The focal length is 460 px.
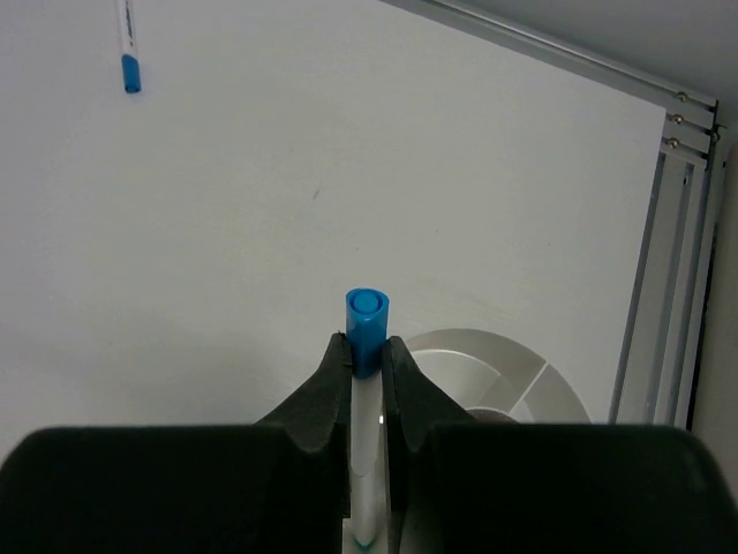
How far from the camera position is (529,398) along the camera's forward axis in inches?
10.64

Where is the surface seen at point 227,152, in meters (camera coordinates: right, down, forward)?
(-0.122, -0.105, 0.368)

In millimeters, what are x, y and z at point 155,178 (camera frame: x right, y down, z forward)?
(-175, -82, 355)

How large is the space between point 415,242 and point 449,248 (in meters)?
0.027

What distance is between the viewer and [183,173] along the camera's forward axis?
1.178ft

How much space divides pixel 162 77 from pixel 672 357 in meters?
0.488

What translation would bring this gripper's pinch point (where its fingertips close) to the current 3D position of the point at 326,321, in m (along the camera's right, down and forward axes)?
(-0.035, 0.007, 0.187)

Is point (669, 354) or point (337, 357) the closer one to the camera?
point (337, 357)

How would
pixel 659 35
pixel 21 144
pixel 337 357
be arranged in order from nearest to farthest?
pixel 337 357 → pixel 21 144 → pixel 659 35

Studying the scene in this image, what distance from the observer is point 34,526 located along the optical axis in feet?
0.099

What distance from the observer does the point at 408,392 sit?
0.320 feet

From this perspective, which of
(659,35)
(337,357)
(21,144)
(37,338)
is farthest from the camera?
(659,35)

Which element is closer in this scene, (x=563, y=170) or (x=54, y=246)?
(x=54, y=246)

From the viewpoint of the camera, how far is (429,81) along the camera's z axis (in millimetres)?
407

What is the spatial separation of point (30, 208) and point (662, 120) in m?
0.544

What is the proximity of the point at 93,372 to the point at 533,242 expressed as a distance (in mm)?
342

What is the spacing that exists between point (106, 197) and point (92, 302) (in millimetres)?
83

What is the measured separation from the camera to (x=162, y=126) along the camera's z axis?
0.369 meters

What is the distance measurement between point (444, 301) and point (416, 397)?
25.9cm

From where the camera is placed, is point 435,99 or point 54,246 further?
point 435,99

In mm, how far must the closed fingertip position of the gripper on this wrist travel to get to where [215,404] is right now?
206

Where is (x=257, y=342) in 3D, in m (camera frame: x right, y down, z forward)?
(-0.086, 0.043, 0.327)

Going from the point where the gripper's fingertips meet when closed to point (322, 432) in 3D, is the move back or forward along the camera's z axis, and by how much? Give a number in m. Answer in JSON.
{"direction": "back", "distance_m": 0.073}

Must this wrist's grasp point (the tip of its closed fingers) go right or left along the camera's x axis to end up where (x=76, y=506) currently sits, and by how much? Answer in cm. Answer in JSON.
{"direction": "left", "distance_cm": 1.8}

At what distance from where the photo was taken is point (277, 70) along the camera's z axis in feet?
1.296

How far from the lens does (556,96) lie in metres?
0.415

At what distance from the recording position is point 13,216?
1.102 ft
